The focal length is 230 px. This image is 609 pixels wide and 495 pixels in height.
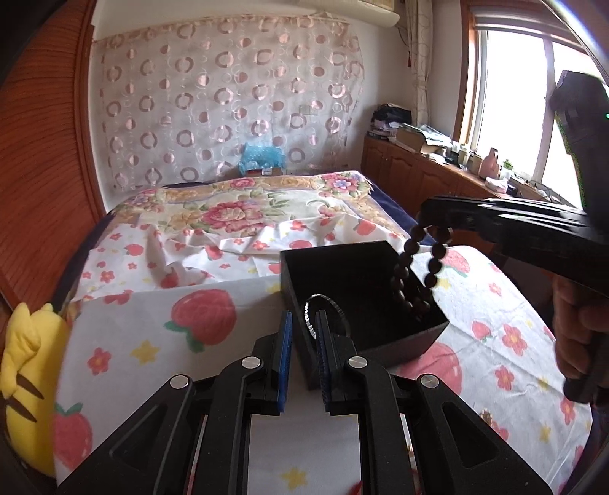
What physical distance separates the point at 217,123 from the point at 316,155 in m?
0.904

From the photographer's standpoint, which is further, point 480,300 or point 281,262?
point 480,300

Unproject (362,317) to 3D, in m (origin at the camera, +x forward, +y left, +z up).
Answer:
(0.238, -0.062, -0.062)

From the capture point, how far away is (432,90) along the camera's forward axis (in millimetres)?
1439

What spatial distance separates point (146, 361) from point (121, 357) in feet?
0.110

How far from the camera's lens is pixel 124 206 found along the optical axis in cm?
89.7

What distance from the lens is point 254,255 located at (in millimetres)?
745

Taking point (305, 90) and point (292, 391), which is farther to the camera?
point (305, 90)

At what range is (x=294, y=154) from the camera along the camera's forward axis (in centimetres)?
189.7

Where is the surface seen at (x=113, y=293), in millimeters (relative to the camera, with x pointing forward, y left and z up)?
(482, 525, -95)

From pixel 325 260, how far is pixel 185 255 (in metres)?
0.588

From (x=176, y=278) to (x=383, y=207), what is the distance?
0.987 metres

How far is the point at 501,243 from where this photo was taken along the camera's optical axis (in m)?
0.081

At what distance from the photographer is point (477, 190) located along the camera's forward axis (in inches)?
40.96

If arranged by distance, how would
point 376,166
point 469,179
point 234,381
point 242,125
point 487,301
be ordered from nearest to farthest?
point 234,381
point 487,301
point 469,179
point 242,125
point 376,166

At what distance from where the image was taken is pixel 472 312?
25.3 centimetres

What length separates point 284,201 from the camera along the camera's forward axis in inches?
43.23

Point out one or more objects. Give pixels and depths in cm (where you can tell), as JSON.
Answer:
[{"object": "brown bead bracelet", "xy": [405, 272]}, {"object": "metal bangle", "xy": [328, 312]}, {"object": "black box", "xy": [366, 301], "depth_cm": 25.6}]
